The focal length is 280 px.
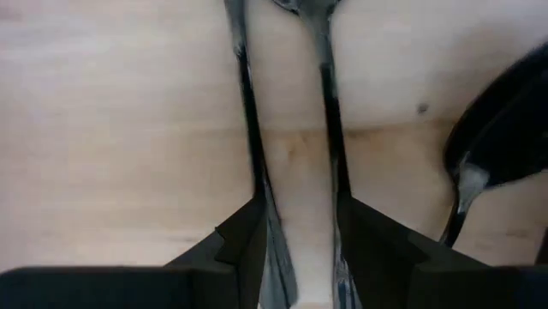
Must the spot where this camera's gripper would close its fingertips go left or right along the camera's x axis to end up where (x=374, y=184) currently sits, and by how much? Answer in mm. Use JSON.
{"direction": "right", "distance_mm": 30}

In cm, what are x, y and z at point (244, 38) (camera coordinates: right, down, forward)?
(-1.1, -4.2, 9.9)

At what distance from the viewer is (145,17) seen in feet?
0.325

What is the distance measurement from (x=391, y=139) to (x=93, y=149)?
0.401 ft

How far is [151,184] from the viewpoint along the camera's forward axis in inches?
4.77

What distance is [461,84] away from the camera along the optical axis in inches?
3.93

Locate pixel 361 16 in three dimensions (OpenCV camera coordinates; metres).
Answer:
(0.029, -0.048, 0.095)

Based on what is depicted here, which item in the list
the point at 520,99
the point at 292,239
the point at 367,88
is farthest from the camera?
the point at 292,239

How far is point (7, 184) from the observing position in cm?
12.4

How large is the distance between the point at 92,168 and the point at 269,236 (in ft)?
0.270

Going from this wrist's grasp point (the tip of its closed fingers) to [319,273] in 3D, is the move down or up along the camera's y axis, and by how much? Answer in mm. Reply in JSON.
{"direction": "down", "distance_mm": 38}

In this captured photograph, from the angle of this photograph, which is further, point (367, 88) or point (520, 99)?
point (367, 88)

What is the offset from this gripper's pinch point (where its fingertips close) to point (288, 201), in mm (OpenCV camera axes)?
(-5, 1, 12)

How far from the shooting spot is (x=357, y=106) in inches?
4.12

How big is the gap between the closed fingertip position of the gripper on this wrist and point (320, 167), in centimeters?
1.7

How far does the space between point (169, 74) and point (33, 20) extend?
0.052m

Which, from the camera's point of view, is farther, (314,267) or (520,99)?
(314,267)

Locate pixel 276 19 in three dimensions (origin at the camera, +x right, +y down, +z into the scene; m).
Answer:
(0.000, -0.048, 0.097)

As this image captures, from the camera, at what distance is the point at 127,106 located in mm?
109

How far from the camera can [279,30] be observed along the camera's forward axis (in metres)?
0.098

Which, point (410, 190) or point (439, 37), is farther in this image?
point (410, 190)

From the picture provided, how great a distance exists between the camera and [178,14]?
0.098 meters

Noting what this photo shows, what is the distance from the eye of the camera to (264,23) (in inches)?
3.85

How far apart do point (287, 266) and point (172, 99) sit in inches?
3.53

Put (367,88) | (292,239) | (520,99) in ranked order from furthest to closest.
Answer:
1. (292,239)
2. (367,88)
3. (520,99)

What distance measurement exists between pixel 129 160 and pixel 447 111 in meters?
0.128

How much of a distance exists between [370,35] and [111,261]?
0.153 meters
